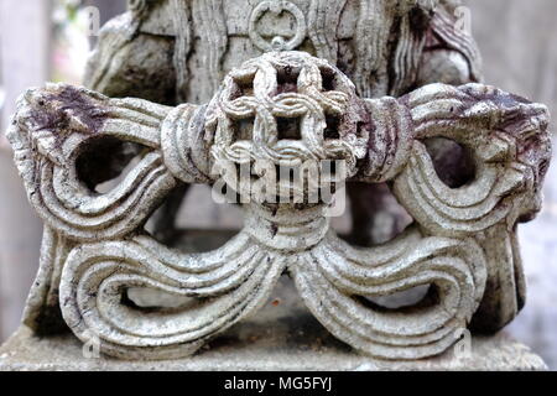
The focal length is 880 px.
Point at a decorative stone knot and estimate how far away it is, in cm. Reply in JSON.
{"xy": [287, 114], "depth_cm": 64.7}
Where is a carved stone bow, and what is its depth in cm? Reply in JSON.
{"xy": [276, 234], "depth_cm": 72.3}
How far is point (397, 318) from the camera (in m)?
0.753
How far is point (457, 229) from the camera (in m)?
0.728
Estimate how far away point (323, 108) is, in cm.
65.8
